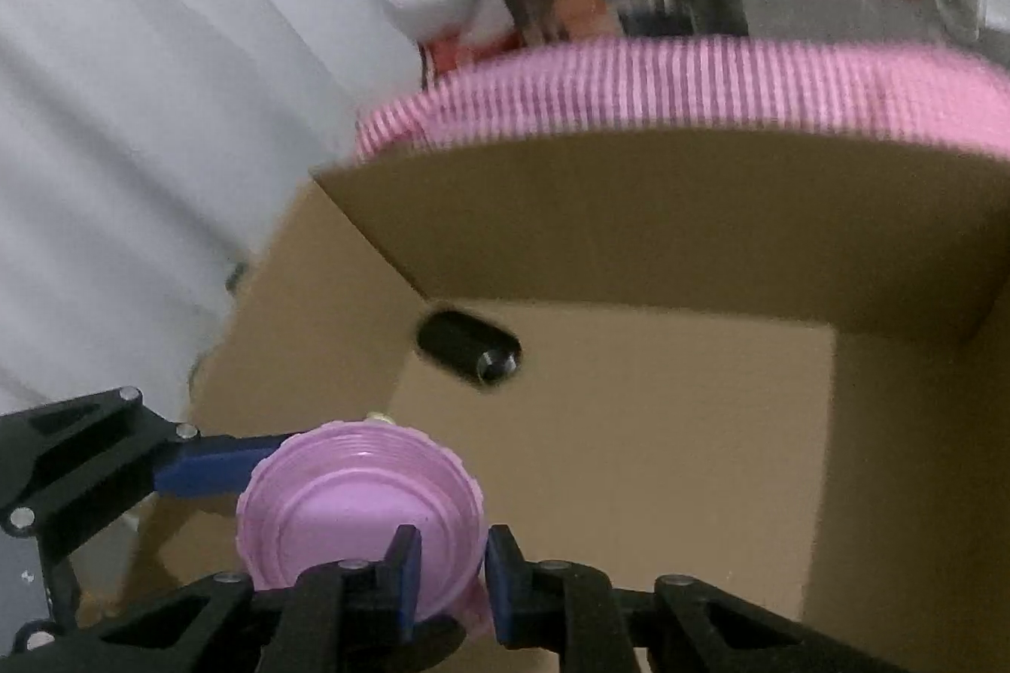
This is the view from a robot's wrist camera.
- From the camera's point of view, which is nearer: the lid or the white curtain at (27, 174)?
= lid
- How wide should I open the fingers to get around the small black cylinder in cm? Number only.
= 3.5
- Which lies at a shorter distance from the camera: the pink-and-white checked cloth or the box?
= box
- what's the real distance the box at (667, 234) to the pink-and-white checked cloth at (667, 92)
Give it in cm. Number only.
= 17.7
- I'd like the distance from the camera to the small black cylinder. Give it in cm. Number only.
= 30.3
